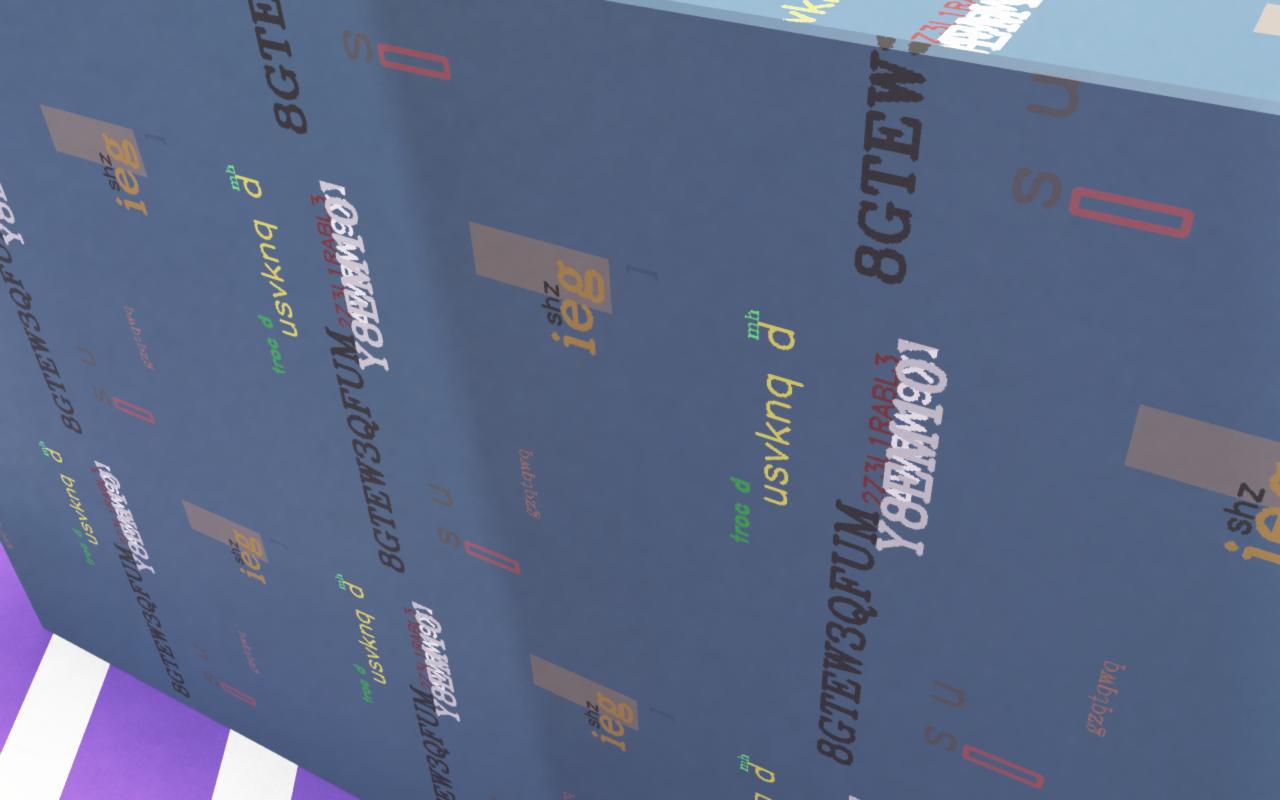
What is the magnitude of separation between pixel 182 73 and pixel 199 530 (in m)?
0.11

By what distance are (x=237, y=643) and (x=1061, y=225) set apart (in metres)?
0.21

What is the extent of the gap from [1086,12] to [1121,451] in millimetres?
44

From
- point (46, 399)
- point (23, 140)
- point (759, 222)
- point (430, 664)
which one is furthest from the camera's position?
point (46, 399)

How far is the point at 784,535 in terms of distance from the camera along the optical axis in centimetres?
16.2

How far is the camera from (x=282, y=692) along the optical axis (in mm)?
273

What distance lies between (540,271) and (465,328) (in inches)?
0.76

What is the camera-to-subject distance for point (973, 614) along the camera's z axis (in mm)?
153

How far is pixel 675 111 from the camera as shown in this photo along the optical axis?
0.13 meters

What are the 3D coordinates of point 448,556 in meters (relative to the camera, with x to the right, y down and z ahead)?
(-0.032, 0.026, 0.207)

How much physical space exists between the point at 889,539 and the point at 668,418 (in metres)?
0.03

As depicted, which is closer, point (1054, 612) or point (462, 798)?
point (1054, 612)

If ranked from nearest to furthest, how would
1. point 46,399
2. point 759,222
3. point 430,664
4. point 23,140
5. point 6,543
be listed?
point 759,222
point 23,140
point 430,664
point 46,399
point 6,543

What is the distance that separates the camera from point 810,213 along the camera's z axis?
0.13 m

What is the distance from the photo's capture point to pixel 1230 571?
130mm

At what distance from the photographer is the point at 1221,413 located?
121 mm

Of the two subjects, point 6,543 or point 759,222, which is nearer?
point 759,222

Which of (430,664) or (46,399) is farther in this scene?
(46,399)

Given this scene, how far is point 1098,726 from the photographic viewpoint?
0.15 metres

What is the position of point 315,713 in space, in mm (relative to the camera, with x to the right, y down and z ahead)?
(-71, 69, 271)

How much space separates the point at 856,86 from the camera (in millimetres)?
121

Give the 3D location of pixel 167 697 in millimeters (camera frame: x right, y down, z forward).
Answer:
(-119, 75, 311)

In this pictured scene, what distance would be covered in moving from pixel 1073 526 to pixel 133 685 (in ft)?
0.84
